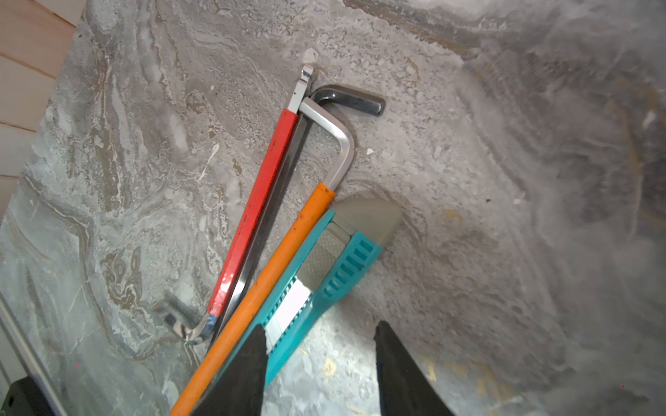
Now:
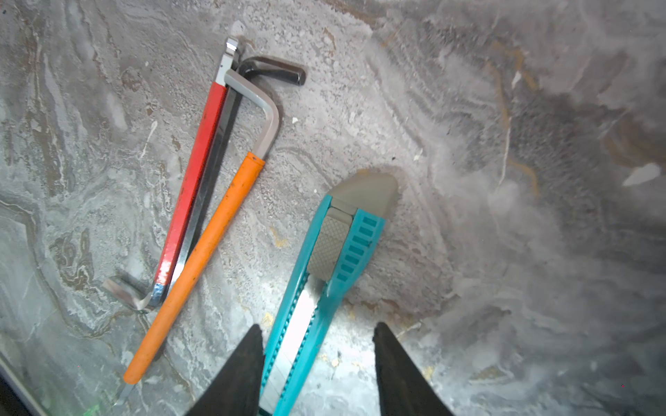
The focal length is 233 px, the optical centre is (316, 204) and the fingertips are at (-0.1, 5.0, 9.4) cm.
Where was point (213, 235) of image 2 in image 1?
[276, 269]
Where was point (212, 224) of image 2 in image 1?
[276, 256]
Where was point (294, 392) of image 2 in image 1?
out of view
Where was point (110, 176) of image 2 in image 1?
[166, 196]
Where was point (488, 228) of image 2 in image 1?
[614, 292]
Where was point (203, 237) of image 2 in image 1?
[265, 270]
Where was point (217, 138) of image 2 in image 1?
[285, 165]
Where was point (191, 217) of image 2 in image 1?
[252, 246]
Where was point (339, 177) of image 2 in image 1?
[421, 216]
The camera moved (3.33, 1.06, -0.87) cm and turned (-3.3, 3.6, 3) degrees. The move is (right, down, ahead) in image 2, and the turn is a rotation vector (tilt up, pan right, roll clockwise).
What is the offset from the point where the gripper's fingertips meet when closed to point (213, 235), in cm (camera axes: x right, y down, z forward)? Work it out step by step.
Match in image 1: (276, 269)
Lens distortion: small
With the camera's turn undone = (276, 269) rotated by (3.3, -3.6, -3) degrees = (265, 258)
Shift in x = 265 - 213 = 52 px
Pixels from centre = 265 - 316 = -51 px
Depth = (focal length × move right - pixels from centre × move ahead) / shift = (233 × 3.33 - (-51) × (-0.87)) / 52 = (775.89 - 44.37) / 52 = 731.52 / 52 = 14.1 cm
Right of the camera = (x - centre x) × depth / focal length = (213 - 316) × 14.1 / 233 = -6.2 cm
Down from the camera = (y - centre y) × depth / focal length = (235 - 204) × 14.1 / 233 = 1.9 cm
Offset = (right, down, depth) - fingertips = (-6.2, 1.9, 14.1) - (-0.1, 5.0, 9.4) = (-6.1, -3.1, 4.7) cm
Between the fingers? no
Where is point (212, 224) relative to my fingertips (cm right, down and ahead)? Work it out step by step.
Match in image 1: (276, 256)
Lens distortion: small
With the camera's turn undone = (276, 256) rotated by (3.3, -3.6, -3) degrees = (264, 245)
Shift in x = 264 - 212 = 52 px
Pixels from centre = 264 - 316 = -52 px
Depth = (focal length × move right - pixels from centre × move ahead) / shift = (233 × 3.33 - (-52) × (-0.87)) / 52 = (775.89 - 45.24) / 52 = 730.65 / 52 = 14.1 cm
Right of the camera = (x - centre x) × depth / focal length = (212 - 316) × 14.1 / 233 = -6.3 cm
Down from the camera = (y - centre y) × depth / focal length = (224 - 204) × 14.1 / 233 = 1.2 cm
Offset = (right, down, depth) - fingertips = (-6.3, 1.2, 14.1) - (-0.1, 5.0, 9.4) = (-6.2, -3.8, 4.7) cm
Between the fingers? no
